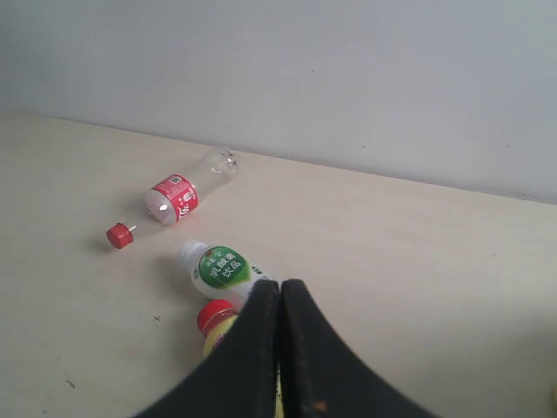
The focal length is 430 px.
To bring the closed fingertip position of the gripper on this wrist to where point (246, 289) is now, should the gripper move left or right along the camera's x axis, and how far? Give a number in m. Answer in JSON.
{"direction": "left", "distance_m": 0.033}

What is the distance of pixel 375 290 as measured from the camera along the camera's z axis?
525 mm

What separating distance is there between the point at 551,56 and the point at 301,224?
38.3 cm

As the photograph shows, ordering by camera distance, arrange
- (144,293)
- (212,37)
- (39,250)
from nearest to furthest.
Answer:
(144,293)
(39,250)
(212,37)

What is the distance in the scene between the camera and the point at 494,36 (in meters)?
0.543

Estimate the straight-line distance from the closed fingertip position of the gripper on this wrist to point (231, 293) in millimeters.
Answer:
358

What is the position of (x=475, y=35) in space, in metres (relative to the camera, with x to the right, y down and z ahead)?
(0.251, -0.199, 0.550)

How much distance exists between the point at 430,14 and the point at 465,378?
0.430 m

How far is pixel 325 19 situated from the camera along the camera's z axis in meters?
0.600

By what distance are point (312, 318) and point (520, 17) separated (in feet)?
1.859

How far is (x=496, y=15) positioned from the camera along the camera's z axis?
52.8 cm

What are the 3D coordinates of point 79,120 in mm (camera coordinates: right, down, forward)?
(-410, -148, 895)

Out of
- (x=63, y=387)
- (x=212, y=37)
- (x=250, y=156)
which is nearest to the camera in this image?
(x=63, y=387)

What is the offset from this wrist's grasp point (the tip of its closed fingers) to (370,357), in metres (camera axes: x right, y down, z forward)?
(0.098, 0.142, 0.335)

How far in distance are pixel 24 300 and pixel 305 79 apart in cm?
48.6

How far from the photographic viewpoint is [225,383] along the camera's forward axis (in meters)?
0.069

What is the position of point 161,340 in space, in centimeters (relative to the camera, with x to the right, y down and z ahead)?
(-12.9, 16.5, 47.8)

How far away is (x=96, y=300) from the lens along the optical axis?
1.720ft

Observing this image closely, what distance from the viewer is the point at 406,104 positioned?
0.638 metres

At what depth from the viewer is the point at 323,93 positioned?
26.45 inches

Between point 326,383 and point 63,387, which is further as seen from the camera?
point 63,387

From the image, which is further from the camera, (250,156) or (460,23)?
(250,156)

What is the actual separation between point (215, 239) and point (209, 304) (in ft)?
0.519

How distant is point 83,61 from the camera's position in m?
0.792

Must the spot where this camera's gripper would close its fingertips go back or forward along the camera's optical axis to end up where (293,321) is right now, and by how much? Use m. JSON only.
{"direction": "back", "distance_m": 0.029}

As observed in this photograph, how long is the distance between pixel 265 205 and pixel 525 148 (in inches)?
15.13

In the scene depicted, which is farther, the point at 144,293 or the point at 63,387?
the point at 144,293
